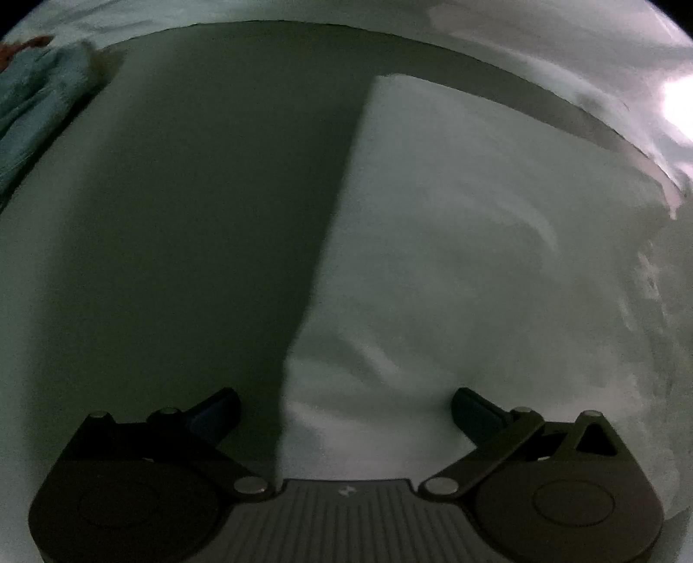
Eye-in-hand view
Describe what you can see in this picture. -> A dark two-fingered gripper is at the bottom of a dim view, above a pale, wrinkled sheet or bag lying on a smooth grey-green surface, with shiny, light material along the top and a bluish, cloth-like item at the upper left.
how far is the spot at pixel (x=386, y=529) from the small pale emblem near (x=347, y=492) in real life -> approximately 1.3 cm
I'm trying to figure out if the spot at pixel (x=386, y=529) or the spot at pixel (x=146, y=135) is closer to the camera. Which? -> the spot at pixel (x=386, y=529)
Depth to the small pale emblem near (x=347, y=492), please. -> approximately 5.9 cm
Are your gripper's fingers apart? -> Yes, they're apart.
